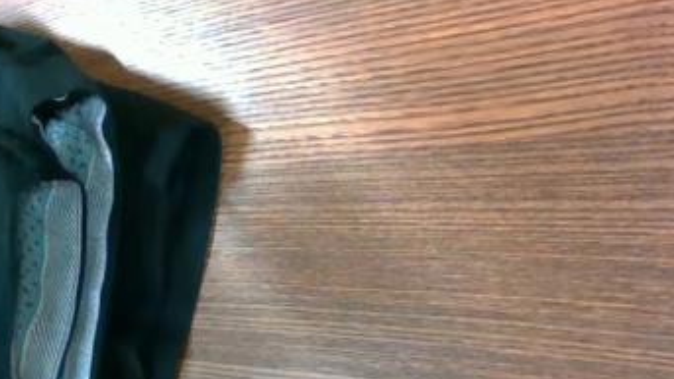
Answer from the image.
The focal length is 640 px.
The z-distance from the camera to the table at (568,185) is 8.2 inches.
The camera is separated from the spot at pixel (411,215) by 8.9 inches.
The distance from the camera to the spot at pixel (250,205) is 9.8 inches.
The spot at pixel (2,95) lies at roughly 10.0 inches from the camera.
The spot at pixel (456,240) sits 8.7 inches from the camera.
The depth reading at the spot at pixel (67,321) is 9.4 inches.
